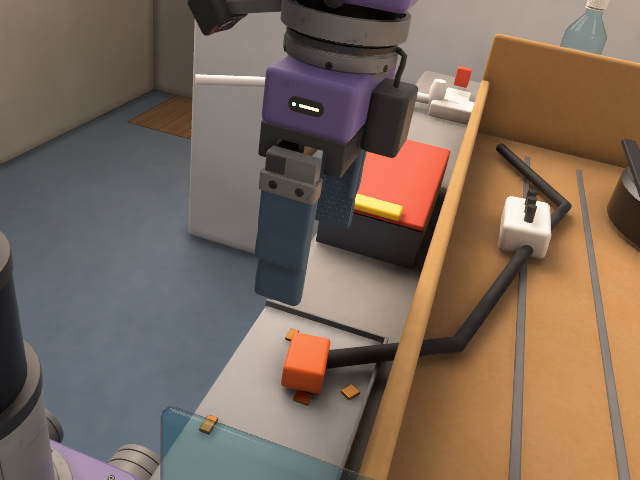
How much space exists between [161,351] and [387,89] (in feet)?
4.156

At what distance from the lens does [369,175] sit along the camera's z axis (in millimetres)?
669

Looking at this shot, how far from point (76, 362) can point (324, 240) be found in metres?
1.000

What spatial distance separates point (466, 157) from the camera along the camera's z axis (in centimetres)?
65.4

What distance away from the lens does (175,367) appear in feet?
4.689

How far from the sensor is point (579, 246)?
691 mm

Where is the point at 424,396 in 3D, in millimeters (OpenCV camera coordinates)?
(79, 119, 456)

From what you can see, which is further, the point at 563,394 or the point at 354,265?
the point at 354,265

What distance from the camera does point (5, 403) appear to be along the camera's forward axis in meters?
0.546

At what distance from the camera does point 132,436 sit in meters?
1.249

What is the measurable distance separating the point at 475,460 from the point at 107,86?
254.1 centimetres

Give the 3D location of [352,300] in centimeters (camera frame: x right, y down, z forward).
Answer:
(3.0, 5.6, 55.7)

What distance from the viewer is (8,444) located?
55.2 cm

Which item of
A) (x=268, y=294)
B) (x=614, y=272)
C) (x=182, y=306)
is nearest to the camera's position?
(x=268, y=294)

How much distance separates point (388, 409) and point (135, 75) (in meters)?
2.736

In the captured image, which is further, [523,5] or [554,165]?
[523,5]

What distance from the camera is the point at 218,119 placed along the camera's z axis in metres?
1.677

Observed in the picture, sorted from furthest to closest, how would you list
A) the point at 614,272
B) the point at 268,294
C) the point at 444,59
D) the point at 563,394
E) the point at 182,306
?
the point at 182,306, the point at 444,59, the point at 614,272, the point at 563,394, the point at 268,294

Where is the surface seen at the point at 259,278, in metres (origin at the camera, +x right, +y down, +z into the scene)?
(-0.036, 0.023, 0.354)

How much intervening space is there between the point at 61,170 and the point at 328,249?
1811mm

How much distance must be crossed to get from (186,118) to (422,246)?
2244mm

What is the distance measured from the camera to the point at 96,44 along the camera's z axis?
7.999 feet

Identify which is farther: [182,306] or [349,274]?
[182,306]
